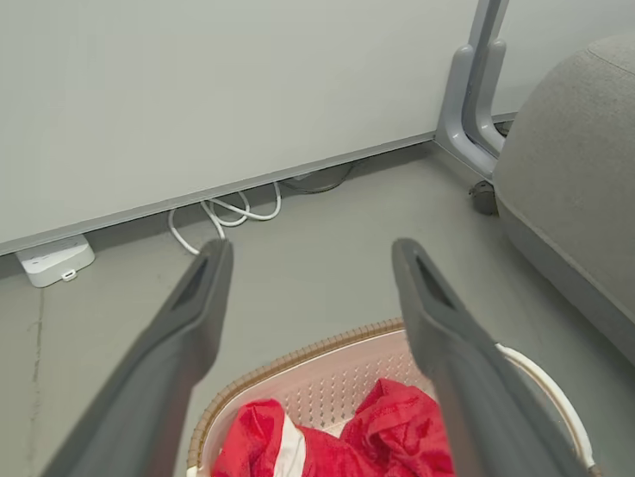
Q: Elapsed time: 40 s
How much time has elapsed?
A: 40 s have elapsed.
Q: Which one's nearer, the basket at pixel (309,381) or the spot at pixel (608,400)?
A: The basket at pixel (309,381).
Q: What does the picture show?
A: A gripper is held above a basket with red fabric in it, on a grey floor near a white panel.
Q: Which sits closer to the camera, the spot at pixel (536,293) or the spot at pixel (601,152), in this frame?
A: The spot at pixel (601,152).
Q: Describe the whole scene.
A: Two grey gripper fingers reach over a light-coloured basket holding red cloth with a white stripe. Behind it, a white panel on a grey wheeled frame stands on a grey floor, with a white cable and a white power strip or box near its lower edge. A grey upholstered piece of furniture is on the right.
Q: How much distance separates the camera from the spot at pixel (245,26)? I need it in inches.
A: 20.8 in.
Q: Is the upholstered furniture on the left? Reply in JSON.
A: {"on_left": false, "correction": "The grey upholstered furniture is on the right."}
